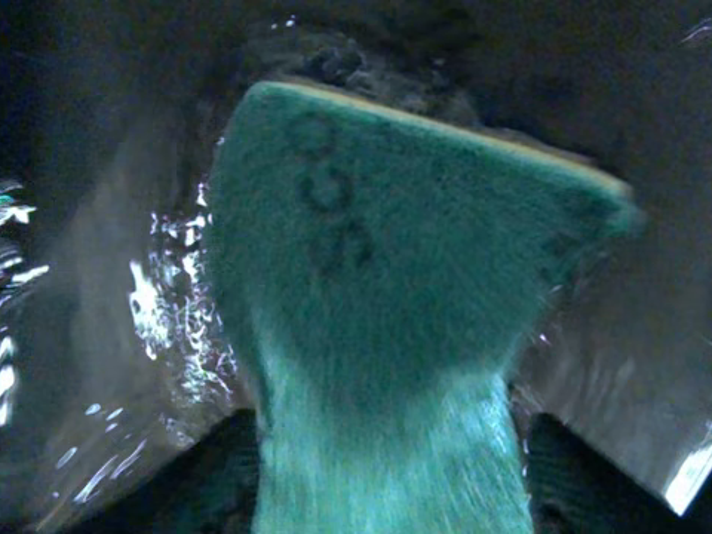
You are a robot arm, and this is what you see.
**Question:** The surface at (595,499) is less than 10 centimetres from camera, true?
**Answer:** Yes

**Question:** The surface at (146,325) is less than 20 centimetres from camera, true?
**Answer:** Yes

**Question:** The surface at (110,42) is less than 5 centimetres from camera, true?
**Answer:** No

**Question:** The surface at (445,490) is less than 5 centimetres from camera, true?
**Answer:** No

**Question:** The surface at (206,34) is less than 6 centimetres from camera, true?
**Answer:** No

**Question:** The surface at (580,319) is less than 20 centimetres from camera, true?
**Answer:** Yes

